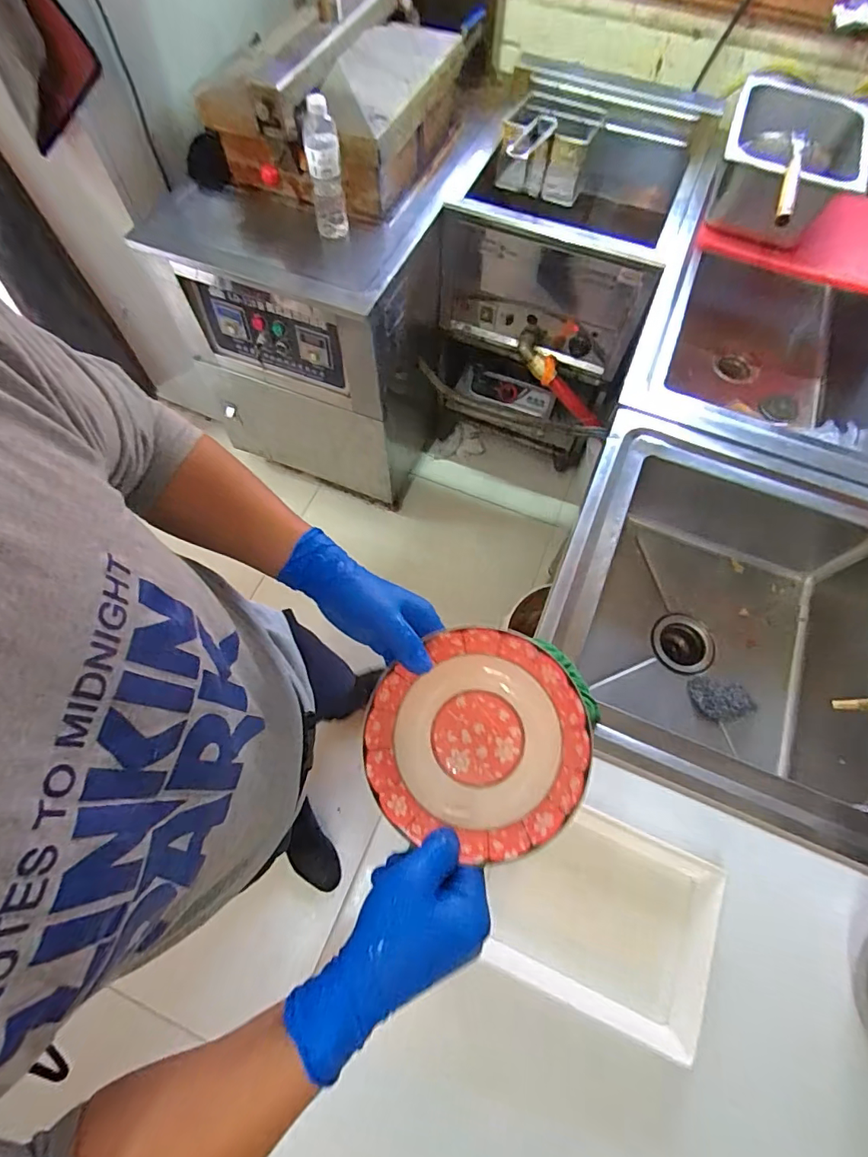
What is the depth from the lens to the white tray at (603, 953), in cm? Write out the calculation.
Edge pixels: (488, 872), (710, 970)
Real size across the view ≈ 24.7 cm
Size in the image = sqrt((710 - 488)^2 + (970 - 872)^2) = 243 px
Focal length ≈ 500 px
Distance from the camera = focal length * real size / size in the image = 500 * 24.7 / 243 = 50.8 cm
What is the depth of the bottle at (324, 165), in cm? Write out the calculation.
Edge pixels: (312, 93), (337, 239)
Real size across the view ≈ 28.9 cm
Size in the image = sqrt((337 - 312)^2 + (239 - 93)^2) = 148 px
Distance from the camera = focal length * real size / size in the image = 500 * 28.9 / 148 = 97.6 cm
